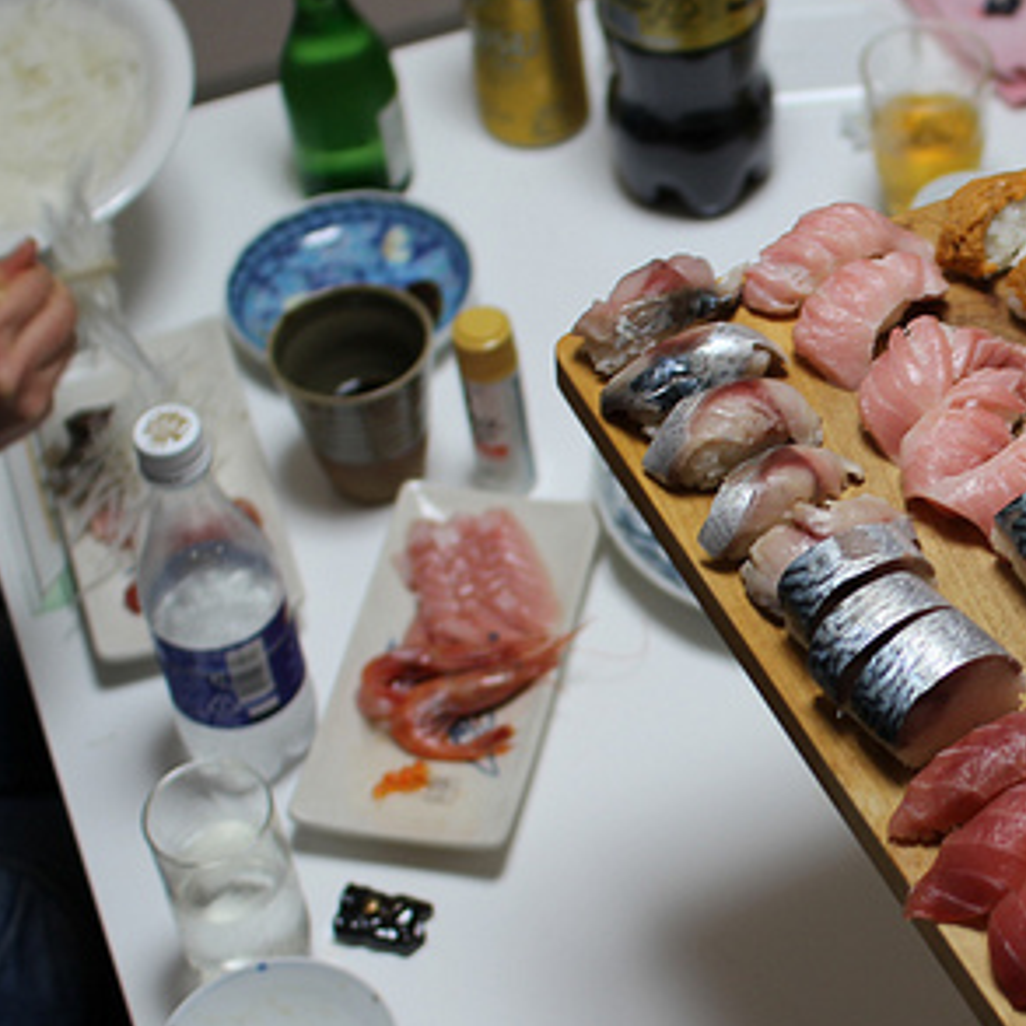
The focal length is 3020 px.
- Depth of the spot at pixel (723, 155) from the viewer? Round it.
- The spot at pixel (723, 155) is at a depth of 1.7 m.
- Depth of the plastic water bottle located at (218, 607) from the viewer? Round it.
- The plastic water bottle located at (218, 607) is at a depth of 1.4 m.
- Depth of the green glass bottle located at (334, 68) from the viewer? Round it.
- The green glass bottle located at (334, 68) is at a depth of 1.6 m.
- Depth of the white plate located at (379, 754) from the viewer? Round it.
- The white plate located at (379, 754) is at a depth of 1.4 m.
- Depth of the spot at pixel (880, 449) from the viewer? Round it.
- The spot at pixel (880, 449) is at a depth of 1.3 m.
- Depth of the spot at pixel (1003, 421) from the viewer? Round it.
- The spot at pixel (1003, 421) is at a depth of 1.3 m.
